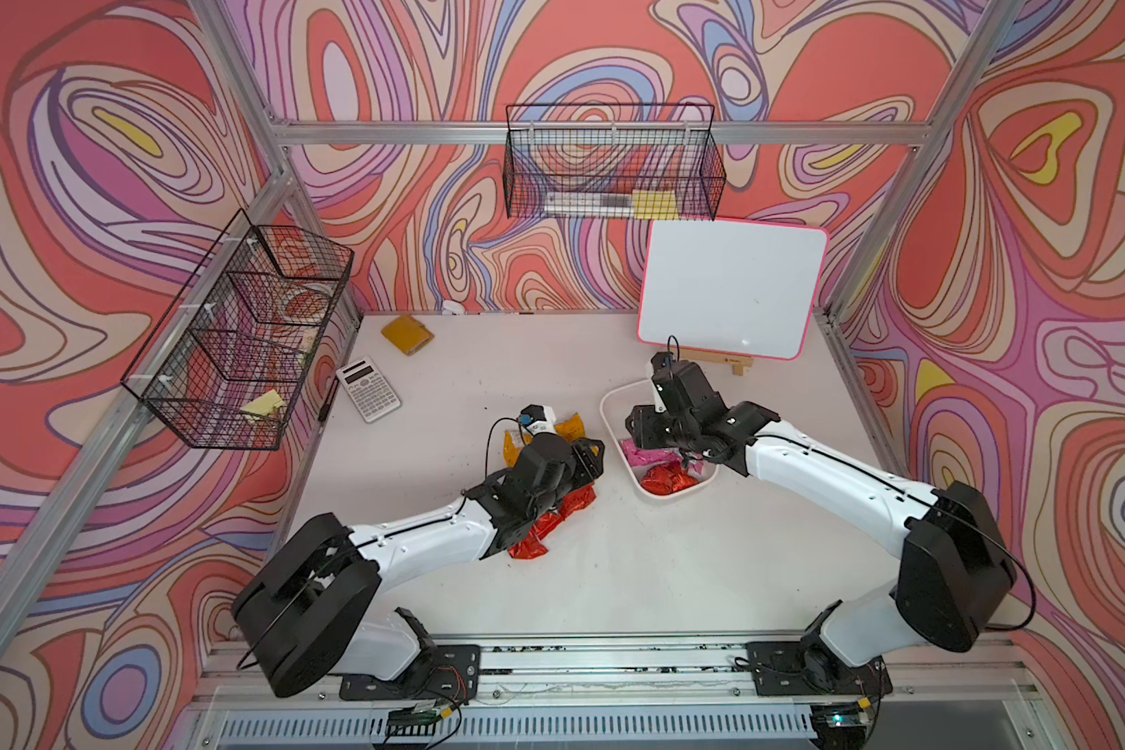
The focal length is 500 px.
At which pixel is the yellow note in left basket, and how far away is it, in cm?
(268, 403), 72.5 cm
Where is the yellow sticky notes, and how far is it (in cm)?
(650, 204), 83.6 cm
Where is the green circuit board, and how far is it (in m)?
(418, 720), 0.715 m
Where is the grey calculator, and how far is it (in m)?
(366, 387), 1.069 m
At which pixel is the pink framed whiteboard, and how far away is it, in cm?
(731, 288), 102.7 cm
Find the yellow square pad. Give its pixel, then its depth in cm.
(409, 335), 118.0 cm
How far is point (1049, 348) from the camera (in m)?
0.703
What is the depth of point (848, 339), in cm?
121.7
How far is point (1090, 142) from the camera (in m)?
0.647
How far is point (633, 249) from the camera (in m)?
1.138
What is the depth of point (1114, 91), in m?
0.620
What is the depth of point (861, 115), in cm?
91.5
